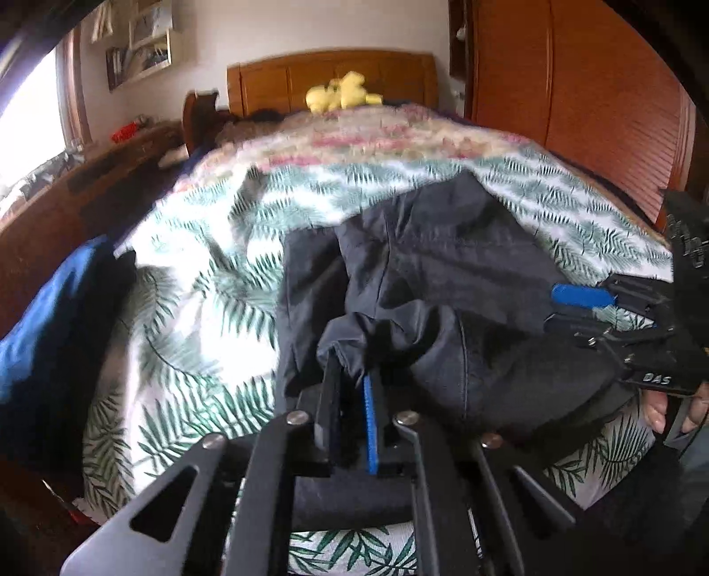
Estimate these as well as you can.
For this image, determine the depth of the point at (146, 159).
1078 millimeters
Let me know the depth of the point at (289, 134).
1094 millimeters
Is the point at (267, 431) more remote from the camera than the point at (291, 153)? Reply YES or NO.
NO
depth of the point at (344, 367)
119 millimeters
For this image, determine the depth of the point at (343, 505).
101 millimeters
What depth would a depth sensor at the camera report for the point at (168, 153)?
1212 millimeters
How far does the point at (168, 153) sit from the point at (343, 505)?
1848 millimeters
